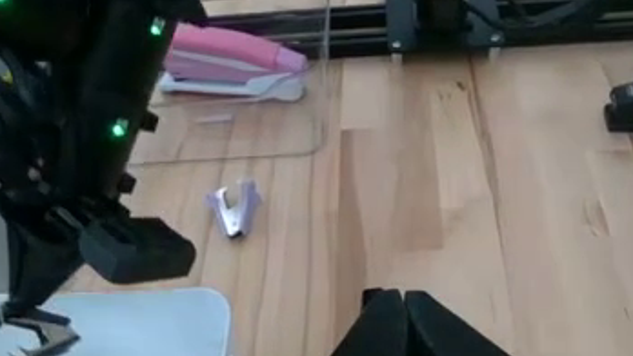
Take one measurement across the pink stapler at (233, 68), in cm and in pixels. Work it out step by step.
True size ≈ 6.6 cm
Edge pixels: (231, 95), (236, 32)
Size in pixels = sqrt((236 - 231)^2 + (95 - 32)^2) = 63 px
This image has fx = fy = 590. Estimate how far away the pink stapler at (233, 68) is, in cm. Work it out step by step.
Distance = focal length * true size / size in pixels = 590 * 6.6 / 63 = 61.8 cm
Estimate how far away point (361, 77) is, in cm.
64.9
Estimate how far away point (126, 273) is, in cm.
29.2
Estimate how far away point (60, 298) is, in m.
0.411
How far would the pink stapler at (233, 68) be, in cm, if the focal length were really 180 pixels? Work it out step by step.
Distance = focal length * true size / size in pixels = 180 * 6.6 / 63 = 18.9 cm
